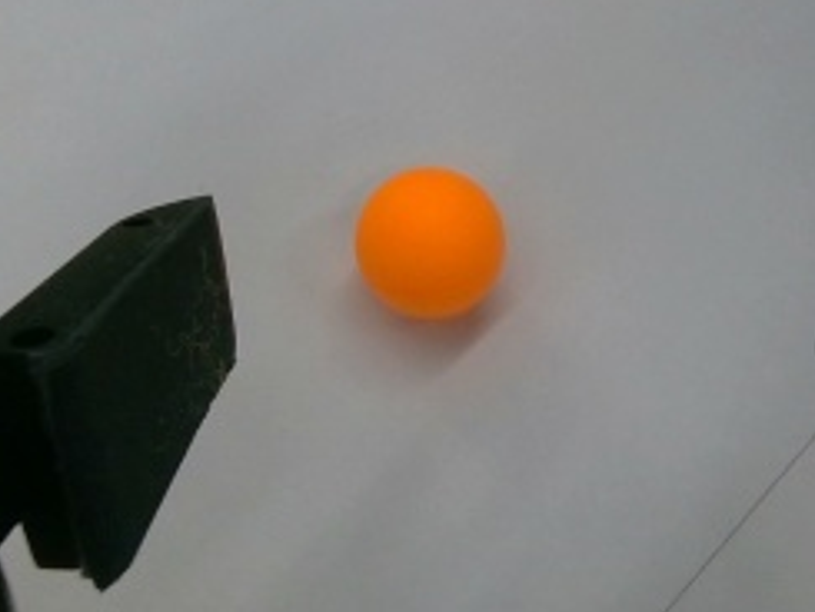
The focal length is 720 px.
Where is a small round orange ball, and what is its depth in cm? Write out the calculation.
Position in the image: (430, 244)
Edge pixels: (375, 189), (484, 297)
Span in pixels = √((484 − 375)² + (297 − 189)²) = 153 px
Real span ≈ 3.9 cm
Distance from the camera = focal length × real span ÷ span in pixels = 720 × 3.9 ÷ 153 = 18.4 cm
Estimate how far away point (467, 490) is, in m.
0.187
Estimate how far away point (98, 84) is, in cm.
22.7
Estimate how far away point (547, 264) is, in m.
0.219
